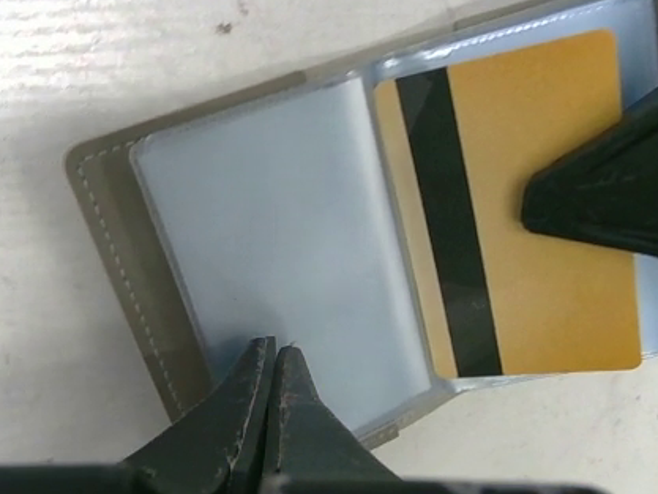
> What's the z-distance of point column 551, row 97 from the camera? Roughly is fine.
14 cm
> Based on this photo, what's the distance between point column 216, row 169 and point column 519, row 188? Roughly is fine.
7 cm
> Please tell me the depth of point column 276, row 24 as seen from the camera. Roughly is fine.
15 cm
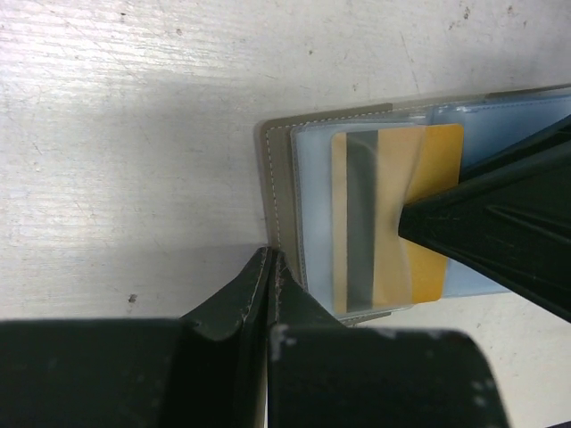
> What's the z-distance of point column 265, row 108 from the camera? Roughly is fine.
13 cm
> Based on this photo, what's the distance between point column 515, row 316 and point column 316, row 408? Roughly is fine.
24 cm
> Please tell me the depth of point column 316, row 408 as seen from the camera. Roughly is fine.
3 cm
